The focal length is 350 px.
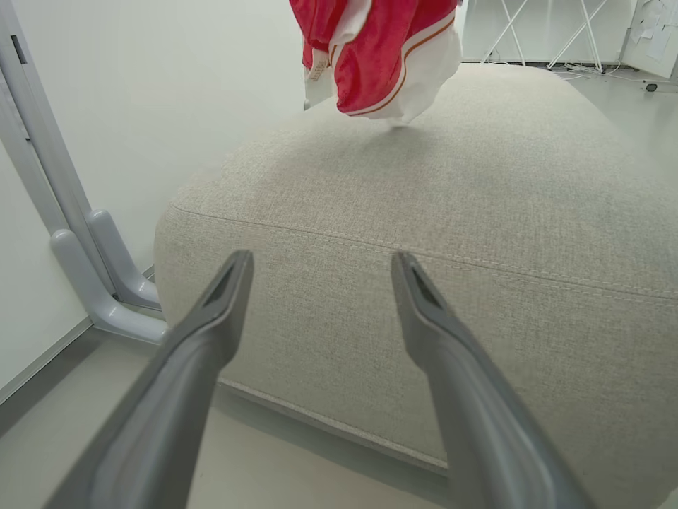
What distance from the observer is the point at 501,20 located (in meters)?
2.747

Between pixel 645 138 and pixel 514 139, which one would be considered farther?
pixel 645 138

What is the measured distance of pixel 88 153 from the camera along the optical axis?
51.5cm

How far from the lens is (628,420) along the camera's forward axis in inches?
9.89

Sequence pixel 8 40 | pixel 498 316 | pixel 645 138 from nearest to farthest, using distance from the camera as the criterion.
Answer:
pixel 498 316, pixel 8 40, pixel 645 138

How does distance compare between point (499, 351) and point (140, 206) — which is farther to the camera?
point (140, 206)

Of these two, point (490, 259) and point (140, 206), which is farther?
point (140, 206)

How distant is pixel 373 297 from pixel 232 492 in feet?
1.102

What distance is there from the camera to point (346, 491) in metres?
0.427

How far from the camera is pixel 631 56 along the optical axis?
2.494 metres

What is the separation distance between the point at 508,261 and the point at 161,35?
71.0 cm

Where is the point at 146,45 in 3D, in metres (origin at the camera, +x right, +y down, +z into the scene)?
(-0.347, -0.379, 0.581)

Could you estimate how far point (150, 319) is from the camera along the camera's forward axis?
561 millimetres

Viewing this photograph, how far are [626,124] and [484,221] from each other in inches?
76.54

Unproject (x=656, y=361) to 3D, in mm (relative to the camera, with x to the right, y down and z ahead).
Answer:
(210, 71, 237)

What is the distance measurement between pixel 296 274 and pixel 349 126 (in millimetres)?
234

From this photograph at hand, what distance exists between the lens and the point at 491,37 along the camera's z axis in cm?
283.5

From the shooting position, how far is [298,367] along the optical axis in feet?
1.129

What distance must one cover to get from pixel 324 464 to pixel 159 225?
1.192 ft

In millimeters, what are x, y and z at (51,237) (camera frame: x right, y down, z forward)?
(-432, -26, 480)

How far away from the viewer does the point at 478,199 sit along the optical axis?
11.60 inches

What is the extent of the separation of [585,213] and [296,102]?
1.100 m

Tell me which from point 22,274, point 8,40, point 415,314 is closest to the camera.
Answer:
point 415,314
